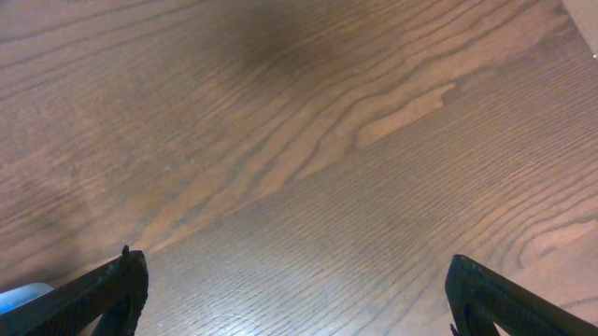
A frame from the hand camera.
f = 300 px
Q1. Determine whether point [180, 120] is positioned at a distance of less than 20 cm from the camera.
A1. no

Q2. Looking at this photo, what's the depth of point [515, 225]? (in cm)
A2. 30.7 cm

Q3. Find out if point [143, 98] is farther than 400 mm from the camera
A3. no

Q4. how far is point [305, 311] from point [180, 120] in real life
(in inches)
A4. 8.5 in

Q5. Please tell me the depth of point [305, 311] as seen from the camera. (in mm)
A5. 285 mm

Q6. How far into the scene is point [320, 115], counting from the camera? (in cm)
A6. 30.2 cm

